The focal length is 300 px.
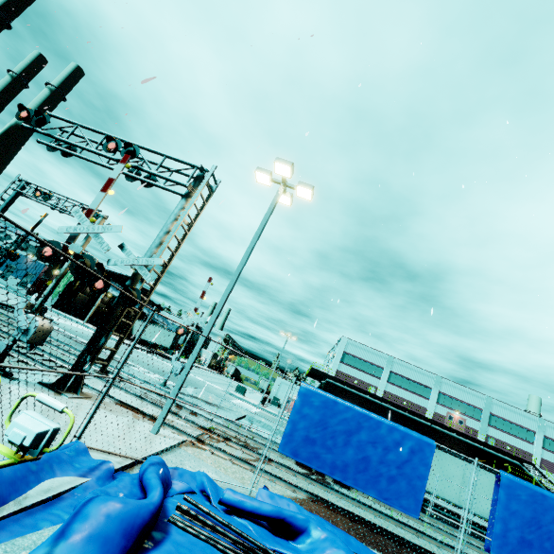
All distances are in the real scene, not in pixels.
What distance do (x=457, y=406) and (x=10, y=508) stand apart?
2193 inches

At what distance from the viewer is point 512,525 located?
23.5ft

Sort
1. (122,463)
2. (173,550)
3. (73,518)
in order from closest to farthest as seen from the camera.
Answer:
(73,518) < (173,550) < (122,463)

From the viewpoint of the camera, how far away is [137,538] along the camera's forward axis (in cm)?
397

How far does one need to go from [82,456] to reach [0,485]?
197 centimetres

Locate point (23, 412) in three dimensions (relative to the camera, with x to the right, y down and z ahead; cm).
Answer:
(-198, 107, 241)

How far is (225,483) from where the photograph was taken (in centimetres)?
797

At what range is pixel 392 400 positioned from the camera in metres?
46.6

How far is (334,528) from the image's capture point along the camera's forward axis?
23.1 feet

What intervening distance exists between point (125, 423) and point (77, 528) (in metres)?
5.76

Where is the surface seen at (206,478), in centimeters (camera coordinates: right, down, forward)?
(-161, 467, 689)

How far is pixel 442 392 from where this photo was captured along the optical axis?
4673 cm

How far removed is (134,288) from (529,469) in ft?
196

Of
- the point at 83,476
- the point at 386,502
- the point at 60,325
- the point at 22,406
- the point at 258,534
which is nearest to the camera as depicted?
the point at 83,476

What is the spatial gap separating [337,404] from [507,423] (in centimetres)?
5326

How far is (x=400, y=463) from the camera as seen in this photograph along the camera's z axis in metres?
7.80

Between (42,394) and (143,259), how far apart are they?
26.9 feet

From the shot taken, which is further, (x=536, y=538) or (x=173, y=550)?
(x=536, y=538)

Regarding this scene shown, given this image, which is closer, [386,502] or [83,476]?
[83,476]

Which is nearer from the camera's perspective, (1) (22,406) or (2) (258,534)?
(2) (258,534)

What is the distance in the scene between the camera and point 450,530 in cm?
1376

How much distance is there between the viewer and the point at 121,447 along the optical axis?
6976 millimetres

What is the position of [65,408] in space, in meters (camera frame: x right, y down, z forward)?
(-1.68, 1.06, 2.44)
